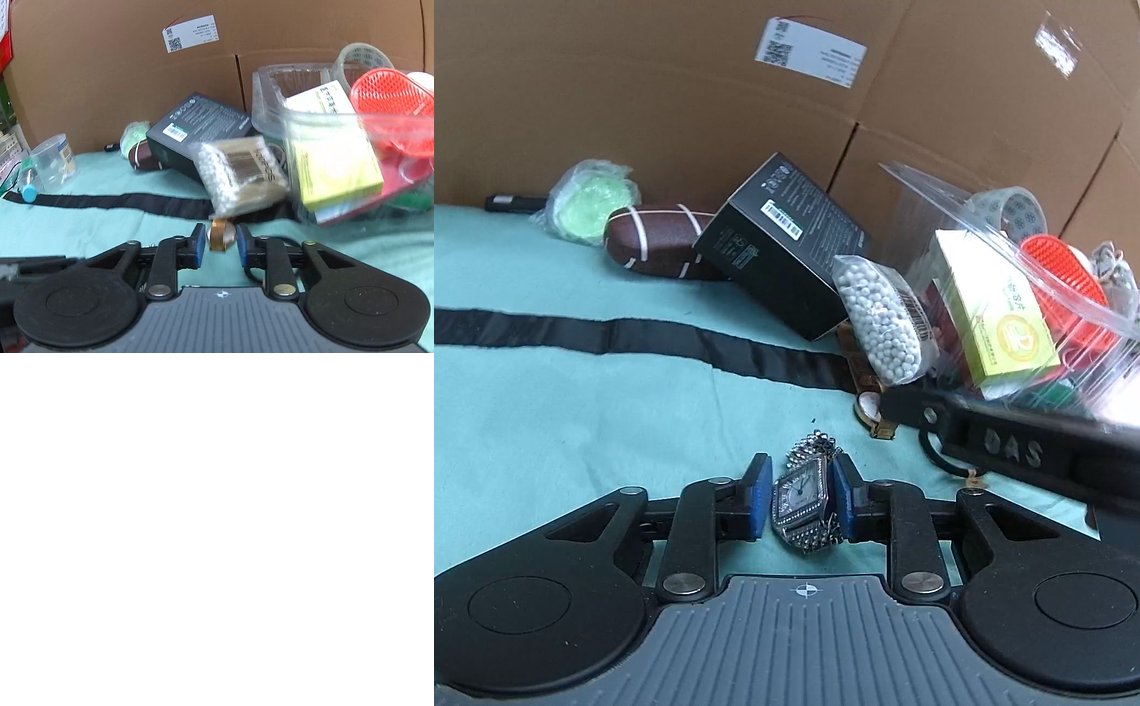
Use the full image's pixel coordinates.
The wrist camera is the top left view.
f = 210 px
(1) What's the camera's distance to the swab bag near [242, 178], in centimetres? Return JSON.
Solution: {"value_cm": 18.4}
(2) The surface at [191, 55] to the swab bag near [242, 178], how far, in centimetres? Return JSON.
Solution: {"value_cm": 21.6}
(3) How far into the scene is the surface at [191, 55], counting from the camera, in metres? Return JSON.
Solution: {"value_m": 0.280}
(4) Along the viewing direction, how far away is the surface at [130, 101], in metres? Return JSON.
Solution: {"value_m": 0.345}
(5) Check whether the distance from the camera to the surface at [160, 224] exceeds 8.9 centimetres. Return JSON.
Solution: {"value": true}
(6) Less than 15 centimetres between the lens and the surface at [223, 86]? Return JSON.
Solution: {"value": false}
